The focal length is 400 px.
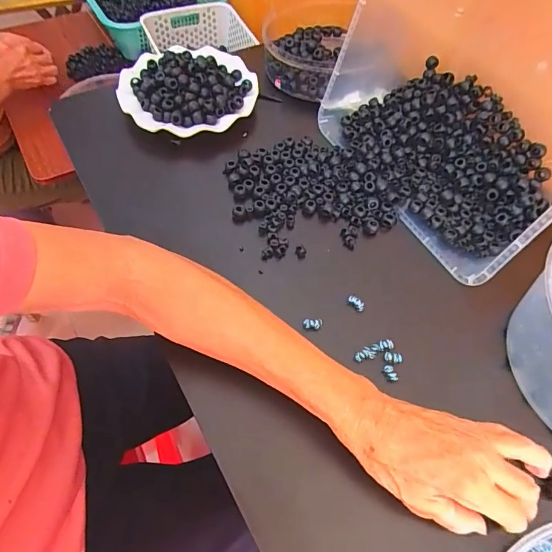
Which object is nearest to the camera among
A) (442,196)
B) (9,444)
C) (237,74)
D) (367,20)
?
(9,444)

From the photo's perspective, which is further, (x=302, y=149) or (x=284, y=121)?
(x=284, y=121)

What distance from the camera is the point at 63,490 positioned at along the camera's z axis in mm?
342

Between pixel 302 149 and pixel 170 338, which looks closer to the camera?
pixel 170 338

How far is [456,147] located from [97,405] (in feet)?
2.039

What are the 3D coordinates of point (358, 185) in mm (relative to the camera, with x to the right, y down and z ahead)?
(98, -108, 486)

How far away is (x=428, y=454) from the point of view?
275 millimetres

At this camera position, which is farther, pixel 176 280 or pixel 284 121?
pixel 284 121

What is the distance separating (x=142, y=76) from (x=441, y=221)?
1.467ft

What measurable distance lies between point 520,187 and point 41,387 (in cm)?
55.1

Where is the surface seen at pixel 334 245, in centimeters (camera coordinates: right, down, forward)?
(6.5, -3.4, 45.2)

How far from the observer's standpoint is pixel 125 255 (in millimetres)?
308

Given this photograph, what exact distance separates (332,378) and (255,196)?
24.7cm

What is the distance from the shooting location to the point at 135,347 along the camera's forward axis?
0.604 m

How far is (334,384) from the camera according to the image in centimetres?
30.3

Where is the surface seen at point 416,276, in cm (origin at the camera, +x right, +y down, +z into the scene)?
(14.9, 0.1, 43.4)

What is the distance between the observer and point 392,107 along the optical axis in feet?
1.760

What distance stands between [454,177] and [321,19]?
44.3 cm

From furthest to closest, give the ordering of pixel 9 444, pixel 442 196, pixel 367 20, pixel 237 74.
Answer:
1. pixel 367 20
2. pixel 237 74
3. pixel 442 196
4. pixel 9 444

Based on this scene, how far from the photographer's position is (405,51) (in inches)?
27.95

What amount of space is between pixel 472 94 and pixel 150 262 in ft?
1.437

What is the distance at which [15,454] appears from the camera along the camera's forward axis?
305mm

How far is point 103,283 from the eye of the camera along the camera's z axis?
29.5 centimetres
